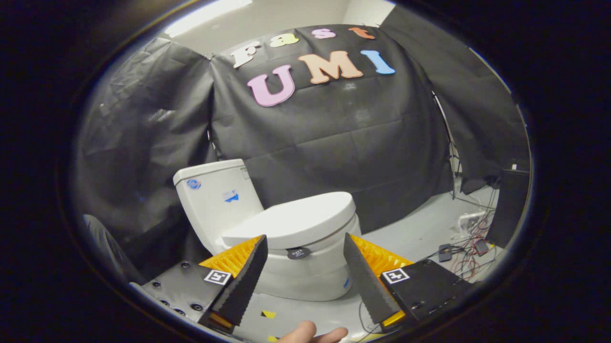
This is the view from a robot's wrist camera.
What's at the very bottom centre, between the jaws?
A person's fingers

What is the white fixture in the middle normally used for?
Disposing of human waste

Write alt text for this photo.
Fisheye view of a gripper facing a white toilet in front of black sheeting with colourful letters spelling "Fast UMI".

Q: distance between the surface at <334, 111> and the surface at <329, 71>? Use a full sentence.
The surface at <334, 111> and the surface at <329, 71> sit about 303 millimetres from each other.

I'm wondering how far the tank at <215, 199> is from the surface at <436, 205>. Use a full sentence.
The surface at <436, 205> and the tank at <215, 199> sit about 1231 millimetres from each other.

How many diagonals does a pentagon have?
A pentagon has five diagonals.

